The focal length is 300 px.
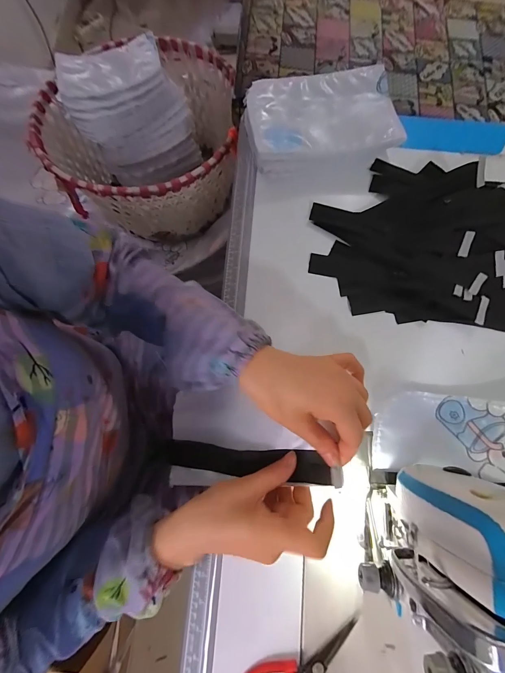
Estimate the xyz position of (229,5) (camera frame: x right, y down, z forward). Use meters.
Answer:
(-0.115, -1.687, 1.526)

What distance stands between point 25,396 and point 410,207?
19.76 inches

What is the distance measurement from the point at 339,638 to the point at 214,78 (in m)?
0.98

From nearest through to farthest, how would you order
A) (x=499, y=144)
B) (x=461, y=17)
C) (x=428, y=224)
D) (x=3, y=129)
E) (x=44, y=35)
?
(x=428, y=224), (x=499, y=144), (x=461, y=17), (x=3, y=129), (x=44, y=35)

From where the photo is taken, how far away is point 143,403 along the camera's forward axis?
0.50 metres

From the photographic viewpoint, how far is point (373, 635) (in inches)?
12.77

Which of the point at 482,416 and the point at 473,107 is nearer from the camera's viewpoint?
the point at 482,416

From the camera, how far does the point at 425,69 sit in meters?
0.51

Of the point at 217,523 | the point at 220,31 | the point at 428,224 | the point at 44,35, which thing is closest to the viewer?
the point at 217,523

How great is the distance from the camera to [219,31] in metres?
1.51

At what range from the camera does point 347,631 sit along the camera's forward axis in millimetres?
316

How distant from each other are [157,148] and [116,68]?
14.8 cm

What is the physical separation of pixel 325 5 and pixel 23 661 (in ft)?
3.22

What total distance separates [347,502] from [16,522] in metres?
0.33

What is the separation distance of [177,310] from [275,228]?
21.4 centimetres

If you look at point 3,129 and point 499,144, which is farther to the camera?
point 3,129

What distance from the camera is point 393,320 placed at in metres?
0.41

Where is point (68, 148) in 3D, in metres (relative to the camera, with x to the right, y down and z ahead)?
(-0.408, -0.415, 0.662)

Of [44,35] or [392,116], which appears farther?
[44,35]

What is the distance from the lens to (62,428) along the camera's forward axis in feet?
0.90

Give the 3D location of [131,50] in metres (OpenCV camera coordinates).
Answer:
(-0.247, -0.583, 0.609)

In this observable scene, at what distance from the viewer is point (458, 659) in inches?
5.91

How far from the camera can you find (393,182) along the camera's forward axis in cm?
44.6
